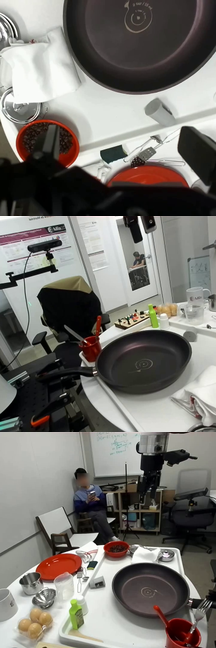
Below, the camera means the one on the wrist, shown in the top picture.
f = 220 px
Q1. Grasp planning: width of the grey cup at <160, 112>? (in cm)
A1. 4.4cm

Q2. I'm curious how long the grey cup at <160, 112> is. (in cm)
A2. 7.6cm

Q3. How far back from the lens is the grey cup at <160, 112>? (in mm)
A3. 513mm

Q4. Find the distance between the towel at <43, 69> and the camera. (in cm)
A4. 48.7cm

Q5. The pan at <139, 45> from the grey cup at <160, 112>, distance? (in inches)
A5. 6.4in

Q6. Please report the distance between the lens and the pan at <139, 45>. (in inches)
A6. 19.2in

